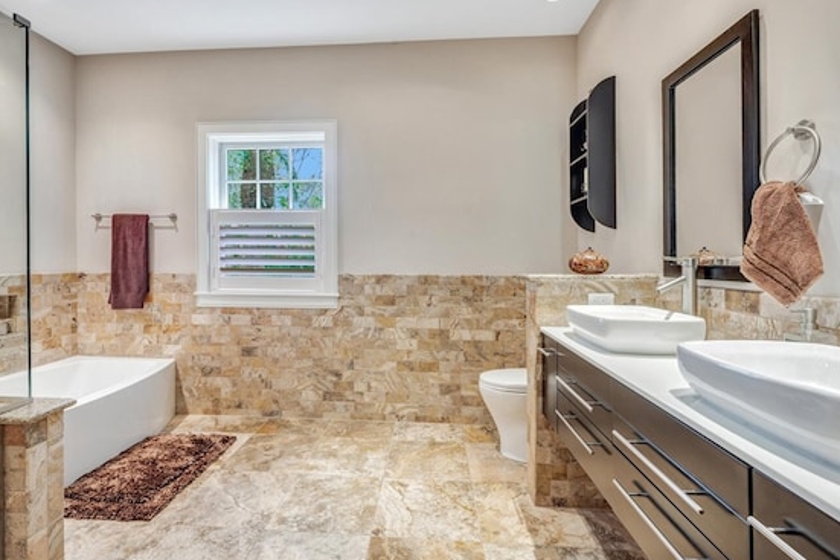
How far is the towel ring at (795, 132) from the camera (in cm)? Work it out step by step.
Opposite edges: (801, 120), (801, 185)
Real size ≈ 18.2 cm
Size in pixels = 185 - 120 = 65 px
Focal length ≈ 470 px
Distance from the camera = focal length × real size / size in pixels = 470 × 18.2 / 65 = 131.6 cm
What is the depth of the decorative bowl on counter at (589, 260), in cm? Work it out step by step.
Opposite edges: (568, 264), (609, 264)
Real size ≈ 20.1 cm
Size in pixels = 609 - 568 = 41 px
Distance from the camera = focal length × real size / size in pixels = 470 × 20.1 / 41 = 230.4 cm
